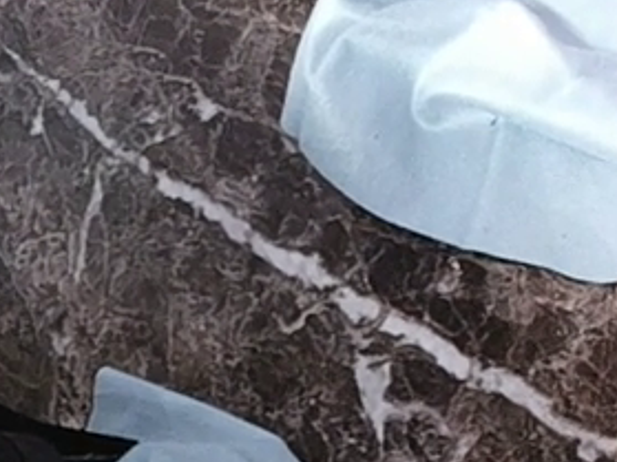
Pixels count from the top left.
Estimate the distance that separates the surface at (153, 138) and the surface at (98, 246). 3.7 cm
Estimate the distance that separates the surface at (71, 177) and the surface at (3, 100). 5.7 cm
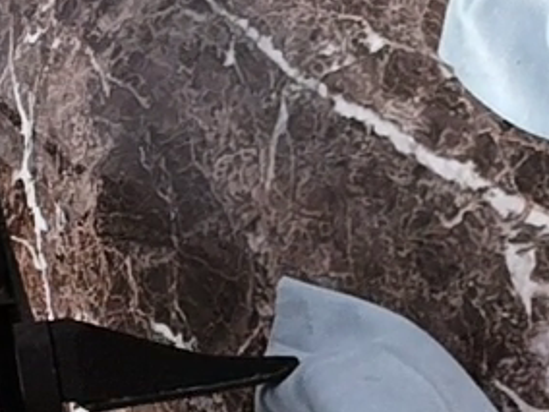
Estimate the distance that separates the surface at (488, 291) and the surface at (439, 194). 3.4 cm
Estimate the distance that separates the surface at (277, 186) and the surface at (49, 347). 11.2 cm
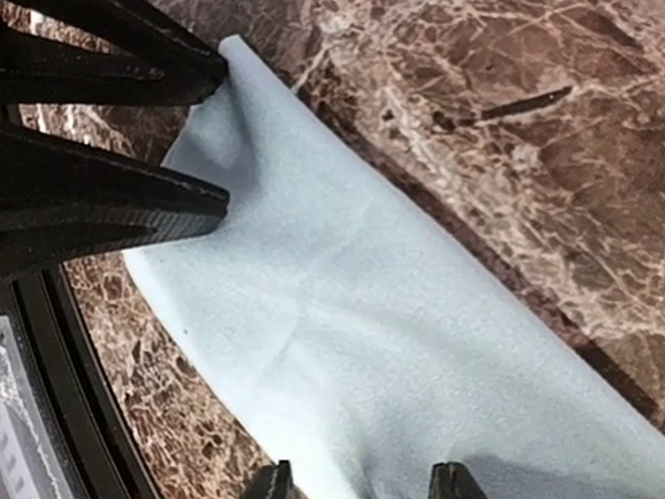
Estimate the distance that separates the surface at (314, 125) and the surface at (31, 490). 20.6 cm
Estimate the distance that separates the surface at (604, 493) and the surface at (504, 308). 3.8 cm
